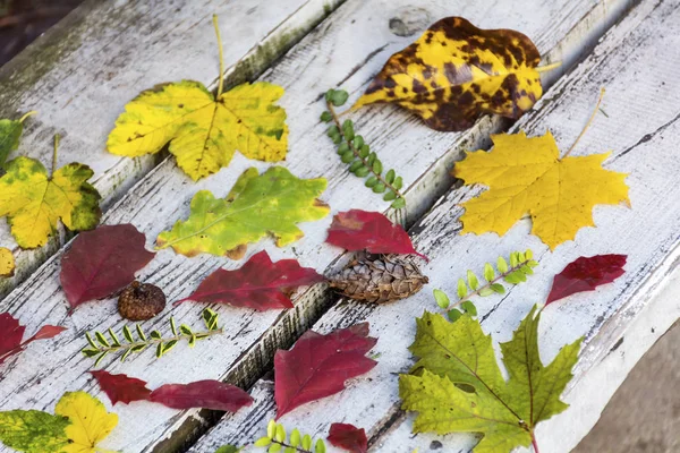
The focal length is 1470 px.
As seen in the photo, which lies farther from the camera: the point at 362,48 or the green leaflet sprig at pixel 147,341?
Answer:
point at 362,48
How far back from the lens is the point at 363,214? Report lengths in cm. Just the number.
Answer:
88.7
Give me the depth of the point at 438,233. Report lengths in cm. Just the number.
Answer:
88.6
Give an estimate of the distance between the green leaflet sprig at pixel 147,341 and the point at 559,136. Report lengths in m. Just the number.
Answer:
0.294
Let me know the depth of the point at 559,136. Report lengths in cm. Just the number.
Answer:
93.3
